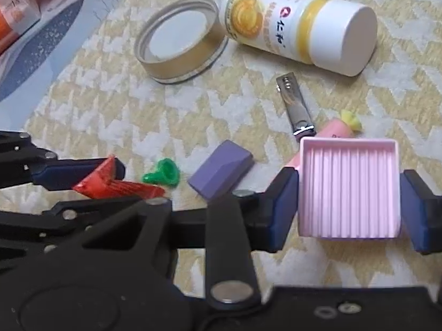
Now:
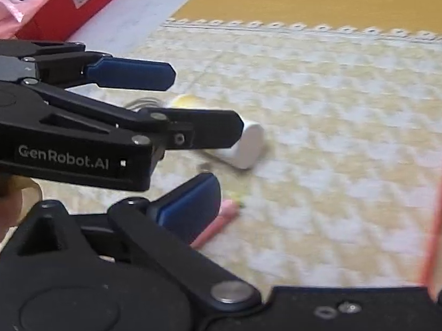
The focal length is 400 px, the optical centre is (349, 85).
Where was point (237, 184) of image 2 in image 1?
[344, 100]
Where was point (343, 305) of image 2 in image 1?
on the gripper
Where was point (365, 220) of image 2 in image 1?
out of view
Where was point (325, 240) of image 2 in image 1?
out of view
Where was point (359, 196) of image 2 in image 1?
out of view
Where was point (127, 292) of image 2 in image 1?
on the gripper
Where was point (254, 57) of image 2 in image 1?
out of view
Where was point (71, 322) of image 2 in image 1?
on the gripper
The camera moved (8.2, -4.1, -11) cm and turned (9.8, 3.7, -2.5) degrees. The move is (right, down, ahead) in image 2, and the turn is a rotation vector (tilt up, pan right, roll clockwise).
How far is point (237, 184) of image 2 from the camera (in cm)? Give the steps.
In image 1: (344, 100)
Lens distortion: too large to triangulate
Estimated depth ≈ 34.9 cm
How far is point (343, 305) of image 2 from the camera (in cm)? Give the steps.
In image 1: it moves with the camera, so can't triangulate
Estimated depth ≈ 5.4 cm
